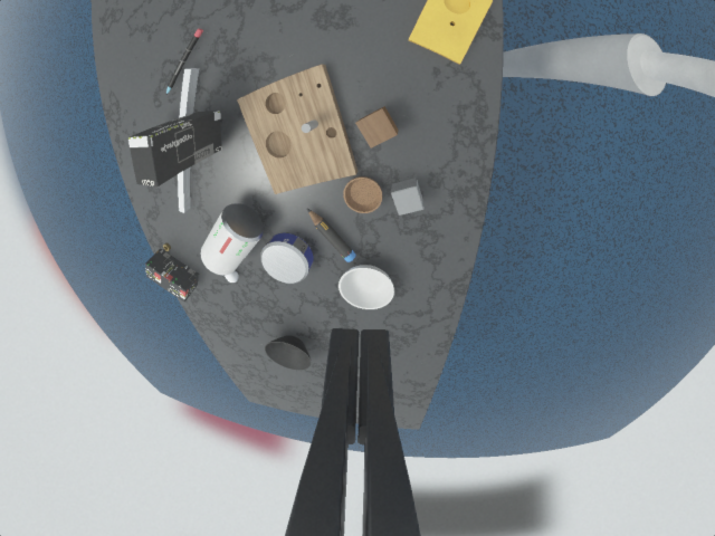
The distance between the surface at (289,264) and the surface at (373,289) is 150 millimeters.
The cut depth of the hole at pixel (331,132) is 9 millimeters.
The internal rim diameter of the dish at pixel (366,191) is 49 millimeters.
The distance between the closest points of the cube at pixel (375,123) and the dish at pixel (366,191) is 47 millimeters.
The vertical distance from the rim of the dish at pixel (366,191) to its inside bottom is 12 millimeters.
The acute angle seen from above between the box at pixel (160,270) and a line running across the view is 31°.
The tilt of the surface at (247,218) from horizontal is 90°.
